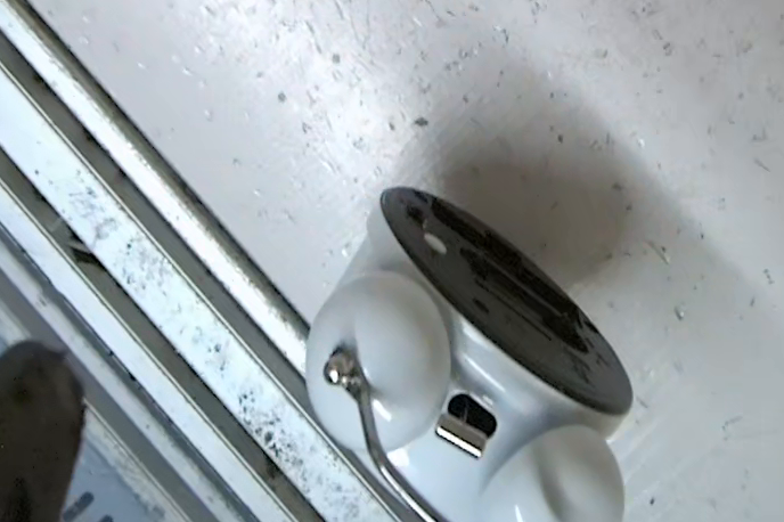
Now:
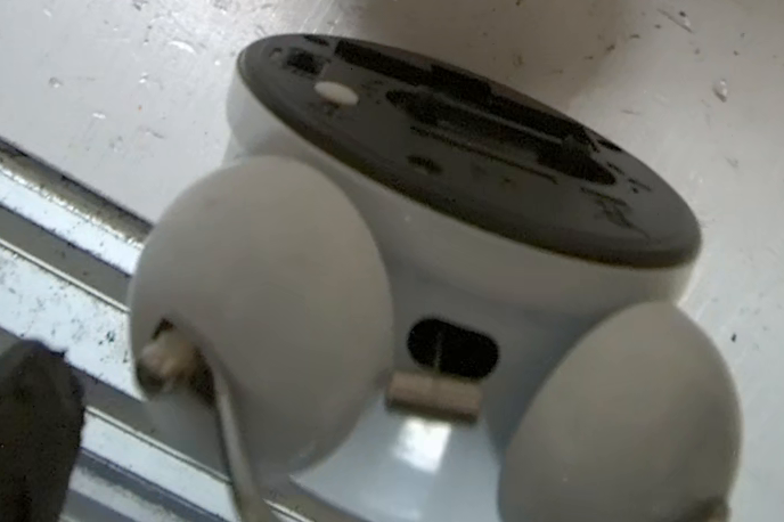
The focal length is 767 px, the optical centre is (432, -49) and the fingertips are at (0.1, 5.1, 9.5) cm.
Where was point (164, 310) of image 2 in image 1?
[340, 340]
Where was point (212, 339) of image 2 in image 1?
[363, 364]
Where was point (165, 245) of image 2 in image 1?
[345, 306]
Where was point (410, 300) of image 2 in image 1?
[457, 379]
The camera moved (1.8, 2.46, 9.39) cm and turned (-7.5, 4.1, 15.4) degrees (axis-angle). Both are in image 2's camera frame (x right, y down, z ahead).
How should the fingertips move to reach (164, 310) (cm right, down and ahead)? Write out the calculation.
Same point in image 1: (340, 340)
Lens distortion: small
With the camera's turn undone = (340, 340) rotated by (7.5, -4.1, -15.4) degrees = (380, 241)
Parallax in x = 380 − 164 = 216 px
Pixels from centre = 380 − 432 = -52 px
Depth = (focal length × move right − pixels from centre × move ahead) ÷ parallax = (767 × 1.8 − (-52) × 9.39) ÷ 216 = (1380.6 − (-488.28)) ÷ 216 = 1868.88 ÷ 216 = 8.7 cm
Right of the camera ≈ -3.0 cm
Down from the camera ≈ 3.8 cm
Offset = (right, down, depth) − fingertips = (-3.0, 3.8, 8.7) − (0.1, 5.1, 9.5) = (-3.1, -1.3, -0.8) cm
Between the fingers? maybe
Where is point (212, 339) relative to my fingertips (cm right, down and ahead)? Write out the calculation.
Same point in image 1: (363, 364)
Lens distortion: small
With the camera's turn undone = (363, 364) rotated by (7.5, -4.1, -15.4) degrees = (407, 255)
Parallax in x = 407 − 212 = 195 px
Pixels from centre = 407 − 432 = -25 px
Depth = (focal length × move right − pixels from centre × move ahead) ÷ parallax = (767 × 1.8 − (-25) × 9.39) ÷ 195 = (1380.6 − (-234.75)) ÷ 195 = 1615.35 ÷ 195 = 8.3 cm
Right of the camera ≈ -2.4 cm
Down from the camera ≈ 3.9 cm
Offset = (right, down, depth) − fingertips = (-2.4, 3.9, 8.3) − (0.1, 5.1, 9.5) = (-2.5, -1.2, -1.2) cm
Between the fingers? maybe
